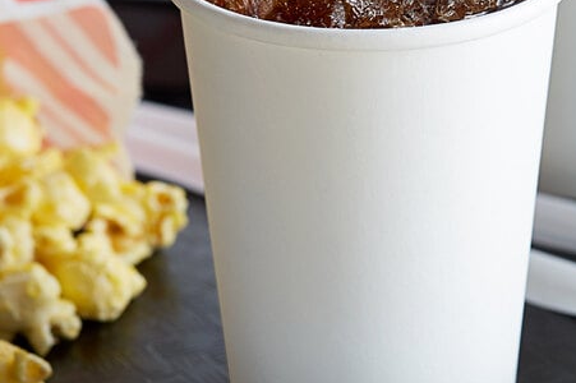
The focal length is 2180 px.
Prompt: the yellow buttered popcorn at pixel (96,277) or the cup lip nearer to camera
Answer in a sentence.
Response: Of the yellow buttered popcorn at pixel (96,277) and the cup lip, the camera is closer to the cup lip.

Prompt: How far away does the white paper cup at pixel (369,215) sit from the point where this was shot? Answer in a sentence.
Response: In camera coordinates, the white paper cup at pixel (369,215) has a depth of 46.2 cm.

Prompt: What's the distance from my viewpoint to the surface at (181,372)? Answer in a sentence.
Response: The photo places the surface at (181,372) at a depth of 54.4 cm.

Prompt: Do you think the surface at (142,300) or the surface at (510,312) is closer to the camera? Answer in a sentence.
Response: Depth-wise, of the surface at (142,300) and the surface at (510,312), the nearer is the surface at (510,312).

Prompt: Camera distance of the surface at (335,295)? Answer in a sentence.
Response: The camera is separated from the surface at (335,295) by 47.2 cm.

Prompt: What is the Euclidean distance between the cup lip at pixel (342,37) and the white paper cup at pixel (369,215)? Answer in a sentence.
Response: Taking depth into account, the cup lip at pixel (342,37) and the white paper cup at pixel (369,215) are 4.4 cm apart.

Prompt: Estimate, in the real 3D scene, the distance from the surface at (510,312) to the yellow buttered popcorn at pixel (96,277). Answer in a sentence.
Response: distance from the surface at (510,312) to the yellow buttered popcorn at pixel (96,277) is roughly 11.9 cm

